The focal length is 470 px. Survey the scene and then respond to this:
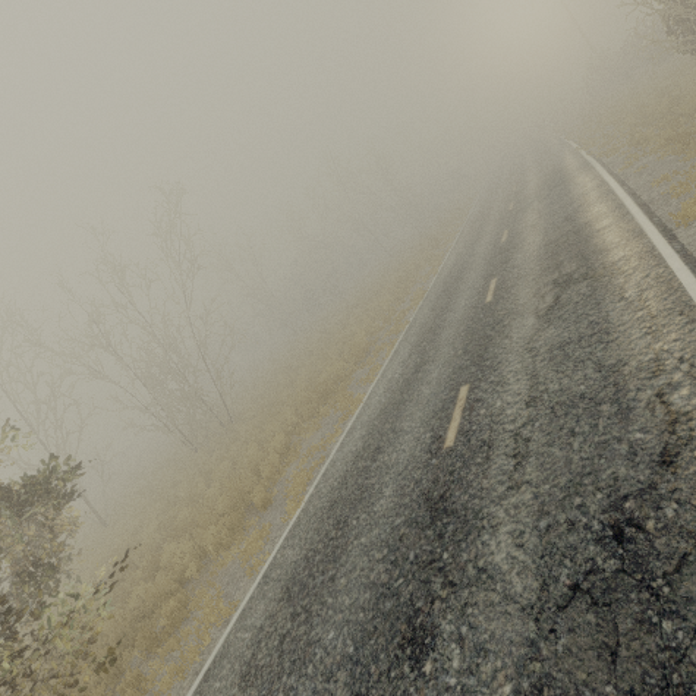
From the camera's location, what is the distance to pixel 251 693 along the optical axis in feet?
18.7

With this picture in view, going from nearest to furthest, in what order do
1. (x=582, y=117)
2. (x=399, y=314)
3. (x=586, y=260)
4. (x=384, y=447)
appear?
(x=384, y=447)
(x=586, y=260)
(x=399, y=314)
(x=582, y=117)

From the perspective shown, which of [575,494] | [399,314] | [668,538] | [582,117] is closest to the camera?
[668,538]

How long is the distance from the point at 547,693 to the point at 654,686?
0.69 meters

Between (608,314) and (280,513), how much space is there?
739 centimetres

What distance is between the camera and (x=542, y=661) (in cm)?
381

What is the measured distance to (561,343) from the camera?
7.77 m

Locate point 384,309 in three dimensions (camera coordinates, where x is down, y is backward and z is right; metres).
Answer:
(-1.99, -23.50, 1.76)

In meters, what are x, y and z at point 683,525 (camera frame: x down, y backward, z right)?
(1.37, -4.03, 2.62)

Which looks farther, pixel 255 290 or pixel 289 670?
pixel 255 290

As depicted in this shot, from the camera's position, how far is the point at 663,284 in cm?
739

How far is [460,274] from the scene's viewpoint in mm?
17215

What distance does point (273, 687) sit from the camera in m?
5.50

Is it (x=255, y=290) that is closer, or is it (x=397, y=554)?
(x=397, y=554)

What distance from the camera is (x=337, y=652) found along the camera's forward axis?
526 centimetres

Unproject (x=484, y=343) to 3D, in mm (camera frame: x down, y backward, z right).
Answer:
(-137, -9893, 2767)

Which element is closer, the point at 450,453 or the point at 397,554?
the point at 397,554

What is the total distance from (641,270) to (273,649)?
317 inches

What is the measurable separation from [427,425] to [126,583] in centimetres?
983

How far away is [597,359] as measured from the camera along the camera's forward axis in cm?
676
